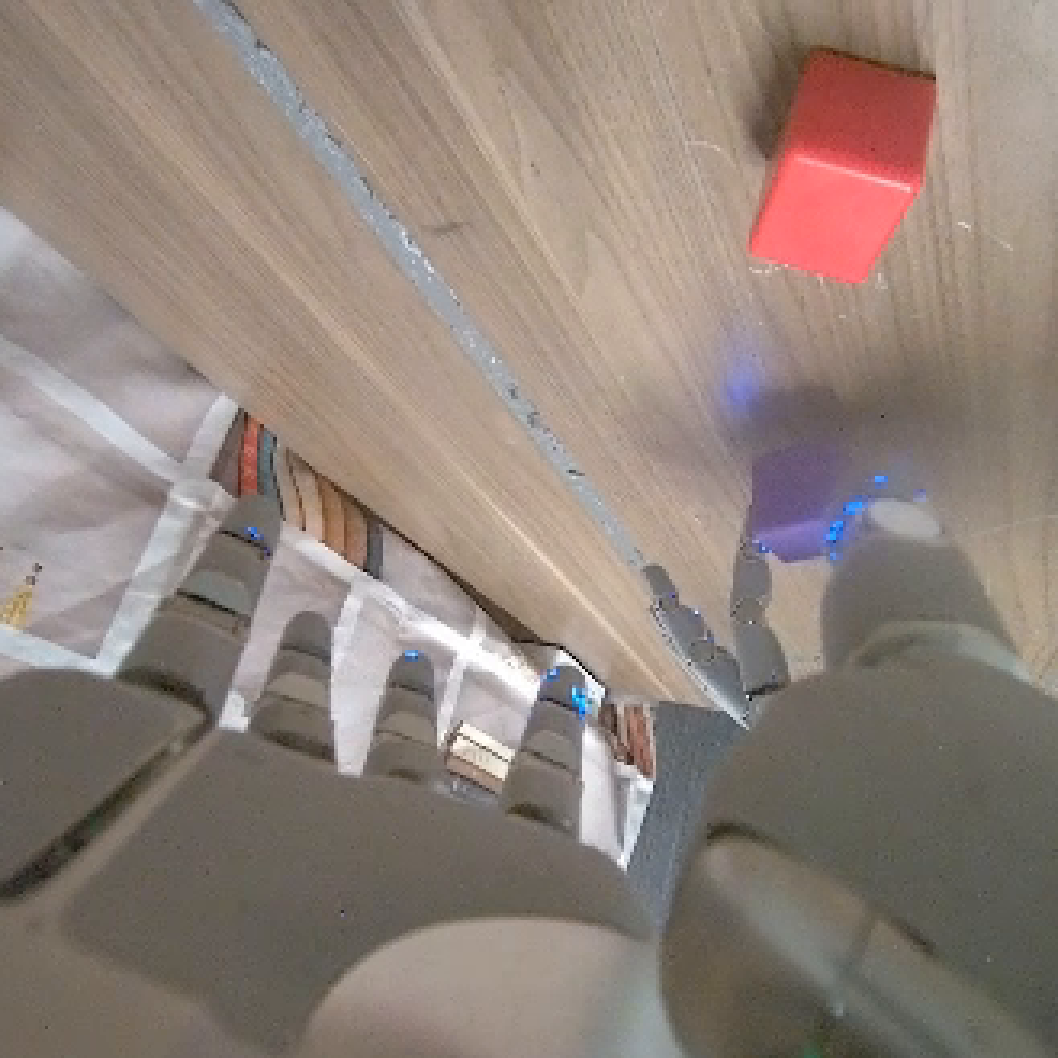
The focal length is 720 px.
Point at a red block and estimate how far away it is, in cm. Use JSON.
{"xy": [857, 146], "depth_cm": 21.1}
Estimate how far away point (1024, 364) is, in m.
0.302
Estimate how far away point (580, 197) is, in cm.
30.0
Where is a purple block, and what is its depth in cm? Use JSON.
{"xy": [799, 477], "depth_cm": 35.1}
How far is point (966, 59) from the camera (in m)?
0.214
